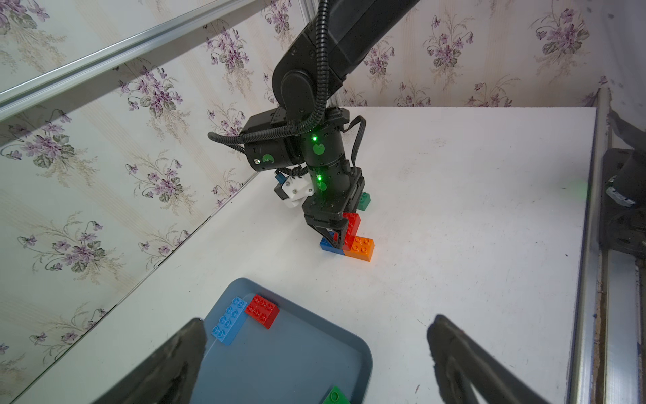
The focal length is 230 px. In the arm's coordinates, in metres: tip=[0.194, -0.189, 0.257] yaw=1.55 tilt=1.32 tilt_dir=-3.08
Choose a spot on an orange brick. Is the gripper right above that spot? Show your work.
Orange brick: at (360, 246)
Spot straight below the gripper: below the picture
Error right in the picture ≈ -0.001 m
Error up in the picture ≈ 0.205 m
Picture right, in the arm's axes = (cos(yaw), sin(yaw)) = (cos(1.55), sin(1.55)) = (0.021, 1.000)
Picture up, in the arm's axes = (-sin(yaw), cos(yaw)) = (-1.000, 0.021)
Move = error right × picture right + error up × picture up = -0.001 × (0.021, 1.000) + 0.205 × (-1.000, 0.021) = (-0.205, 0.003) m
Goal = tip + move = (0.194, -0.189) + (-0.205, 0.003) = (-0.011, -0.186) m
Length of the move = √((-0.205)² + 0.003²) = 0.205 m
Lined up (within 0.02 m)? 0.205 ≥ 0.02, so no
